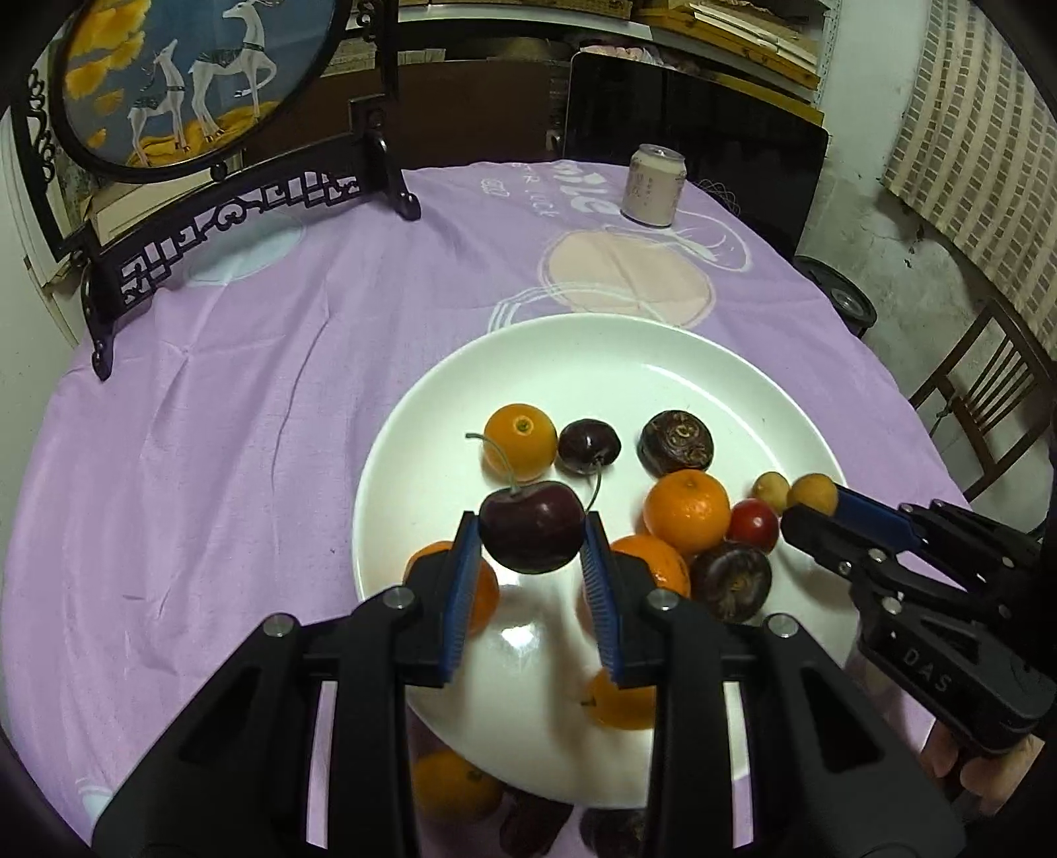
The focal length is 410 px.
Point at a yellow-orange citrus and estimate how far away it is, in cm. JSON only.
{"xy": [520, 441], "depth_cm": 17.8}
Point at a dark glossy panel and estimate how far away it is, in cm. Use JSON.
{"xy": [694, 132], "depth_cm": 101.7}
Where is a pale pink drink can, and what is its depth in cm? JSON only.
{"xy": [655, 187], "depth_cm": 38.0}
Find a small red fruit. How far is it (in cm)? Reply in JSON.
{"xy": [754, 525], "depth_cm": 16.7}
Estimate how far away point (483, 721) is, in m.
0.121
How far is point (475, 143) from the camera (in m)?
0.891
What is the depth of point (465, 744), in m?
0.106
